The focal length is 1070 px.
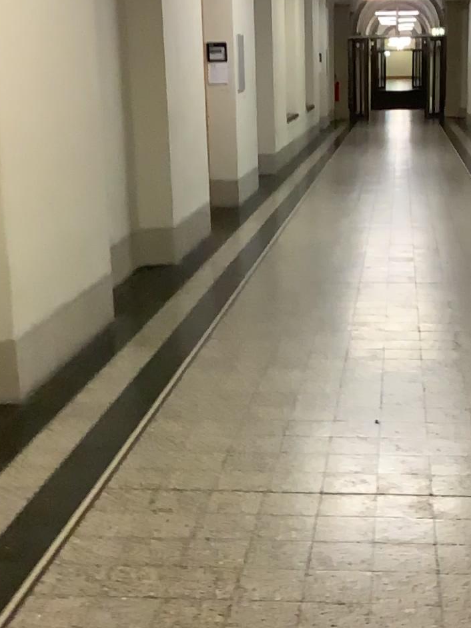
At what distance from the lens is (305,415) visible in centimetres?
463

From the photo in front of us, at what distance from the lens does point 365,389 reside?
194 inches

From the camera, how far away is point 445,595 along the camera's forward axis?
3.06 meters

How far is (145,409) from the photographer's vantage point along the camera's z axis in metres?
4.74

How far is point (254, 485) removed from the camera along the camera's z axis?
3916mm

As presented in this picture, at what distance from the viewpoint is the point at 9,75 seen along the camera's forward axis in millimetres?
4880

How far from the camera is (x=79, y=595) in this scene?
10.3 ft
